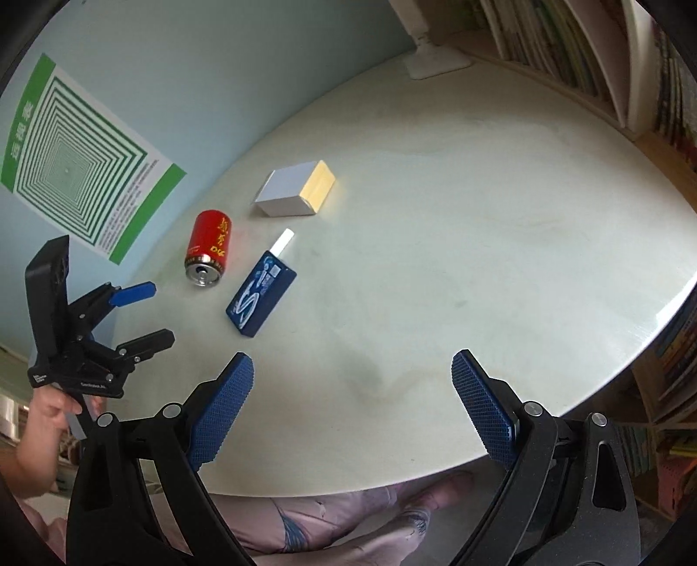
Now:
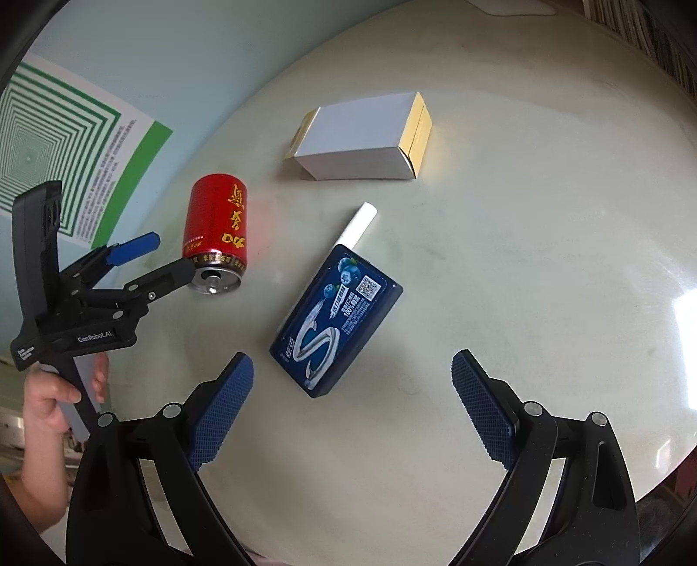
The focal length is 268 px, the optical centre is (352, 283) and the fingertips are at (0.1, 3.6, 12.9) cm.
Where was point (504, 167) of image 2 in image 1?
[366, 200]
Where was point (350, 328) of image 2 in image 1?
[263, 292]
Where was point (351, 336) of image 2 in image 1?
[263, 296]
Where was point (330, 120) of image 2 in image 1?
[276, 179]
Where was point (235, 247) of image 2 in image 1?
[218, 255]
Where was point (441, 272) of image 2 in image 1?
[317, 263]
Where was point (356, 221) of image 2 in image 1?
[280, 239]
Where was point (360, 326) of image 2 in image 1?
[268, 290]
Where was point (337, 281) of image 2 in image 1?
[262, 269]
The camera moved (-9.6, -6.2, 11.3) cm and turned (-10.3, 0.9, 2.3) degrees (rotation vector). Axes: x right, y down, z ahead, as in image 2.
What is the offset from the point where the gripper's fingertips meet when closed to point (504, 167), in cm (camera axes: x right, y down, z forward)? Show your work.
In image 1: (366, 200)
Lens distortion: too large to triangulate
Depth by eye: about 14.6 cm
Right of the camera: about 10.2 cm
Down from the camera: about -7.8 cm
From the fingertips = (right, down, depth) - fingertips = (10.2, -7.8, 14.6) - (0.1, 3.6, 12.9) = (10.1, -11.4, 1.7) cm
Between the fingers? no
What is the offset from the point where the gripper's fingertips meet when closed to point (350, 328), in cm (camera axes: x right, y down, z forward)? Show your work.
In image 1: (263, 292)
Lens distortion: small
Without the rotation = (263, 292) rotated by (10.3, -0.9, -2.3) degrees = (257, 247)
Disparity in x = 257 - 350 = -93 px
Pixels from centre = 257 - 352 = -95 px
Depth = (focal length * move right - pixels from centre * move ahead) / disparity = (268 * (-9.6) - (-95) * 11.3) / (-93) = (-2572.8 - (-1073.5)) / (-93) = -1499.3 / (-93) = 16.1 cm
Right of the camera = (x - centre x) * depth / focal length = (350 - 352) * 16.1 / 268 = -0.1 cm
Down from the camera = (y - centre y) * depth / focal length = (328 - 283) * 16.1 / 268 = 2.7 cm
From the fingertips = (right, down, depth) - fingertips = (-0.1, 2.7, 16.1) - (0.1, 3.6, 12.9) = (-0.2, -0.9, 3.2) cm
Between the fingers? no
